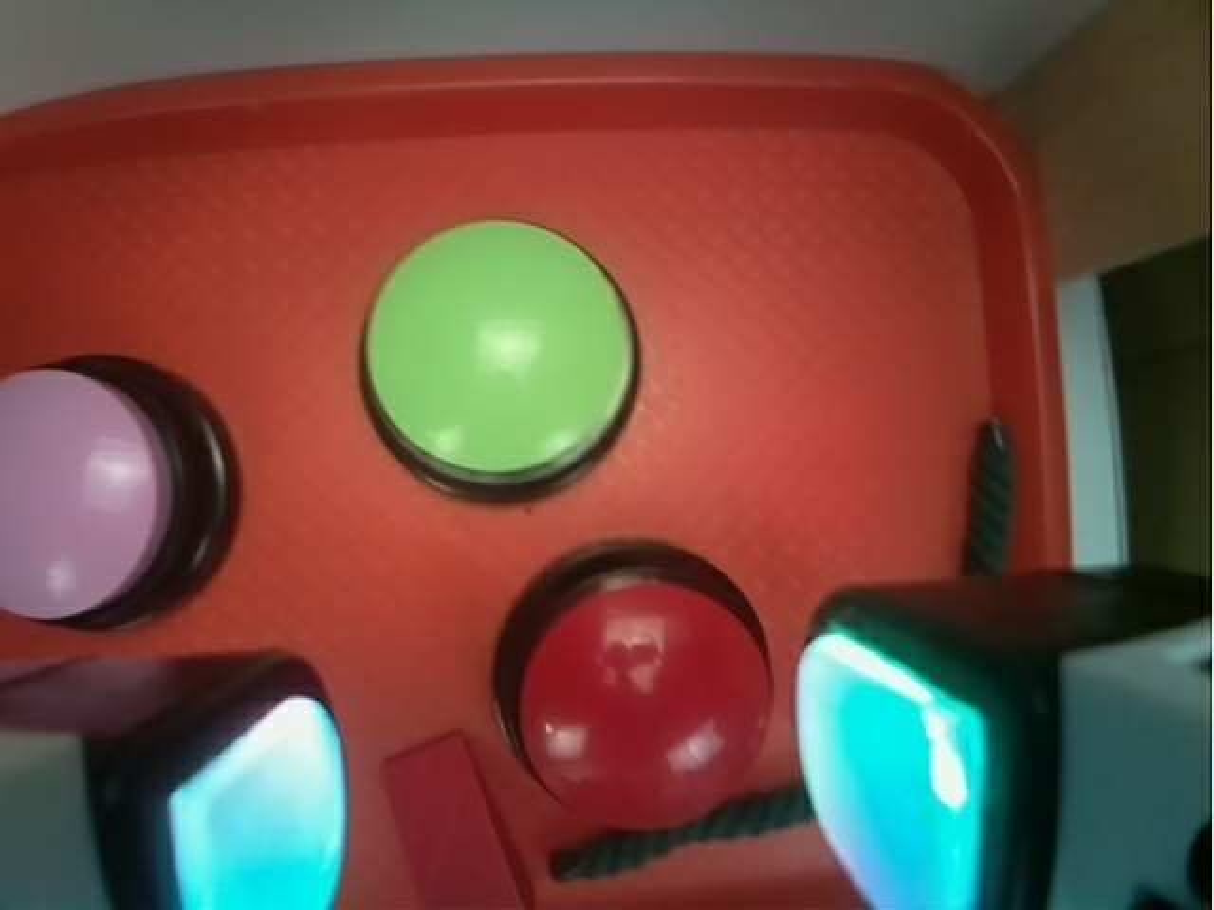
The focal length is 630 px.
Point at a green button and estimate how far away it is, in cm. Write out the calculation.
Location: (499, 330)
Edges: (367, 357), (636, 357)
Size in the image = 636 − 367 = 269 px
Real size ≈ 7.3 cm
Distance = focal length × real size / size in the image = 630 × 7.3 / 269 = 17.1 cm
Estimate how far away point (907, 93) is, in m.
0.205
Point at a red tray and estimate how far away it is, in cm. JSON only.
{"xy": [816, 228], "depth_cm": 21.2}
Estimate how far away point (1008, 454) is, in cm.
20.8
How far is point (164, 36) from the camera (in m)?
0.176
